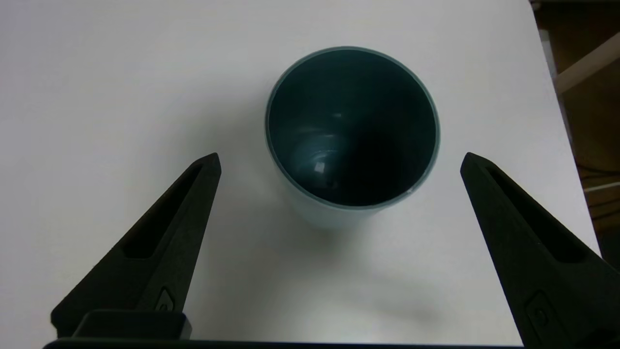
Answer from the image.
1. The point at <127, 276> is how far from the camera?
Looks like 6.8 cm.
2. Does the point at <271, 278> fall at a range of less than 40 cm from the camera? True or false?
true
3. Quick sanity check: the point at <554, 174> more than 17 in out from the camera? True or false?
false
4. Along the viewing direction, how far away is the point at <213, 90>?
That's 25.2 cm.
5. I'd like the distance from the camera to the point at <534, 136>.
It's roughly 25.5 cm from the lens.
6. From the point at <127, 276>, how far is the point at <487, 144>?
Roughly 26.1 cm.
